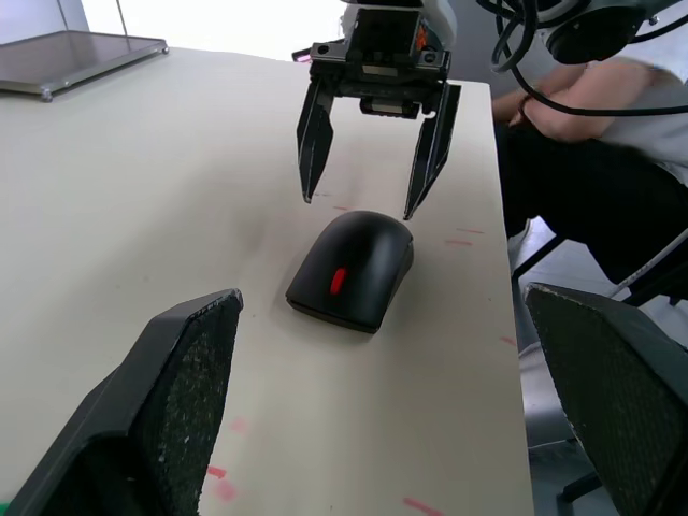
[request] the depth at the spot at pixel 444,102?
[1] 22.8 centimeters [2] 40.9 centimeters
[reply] 1
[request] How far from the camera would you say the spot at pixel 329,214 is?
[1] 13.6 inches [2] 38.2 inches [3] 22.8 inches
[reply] 1
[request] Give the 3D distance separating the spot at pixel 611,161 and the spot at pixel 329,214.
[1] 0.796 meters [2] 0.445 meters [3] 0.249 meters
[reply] 1
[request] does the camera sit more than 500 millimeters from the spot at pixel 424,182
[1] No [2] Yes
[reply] 1
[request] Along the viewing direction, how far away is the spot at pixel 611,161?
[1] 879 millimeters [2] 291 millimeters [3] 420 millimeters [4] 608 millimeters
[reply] 1
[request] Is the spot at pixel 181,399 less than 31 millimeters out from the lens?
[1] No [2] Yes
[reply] 1
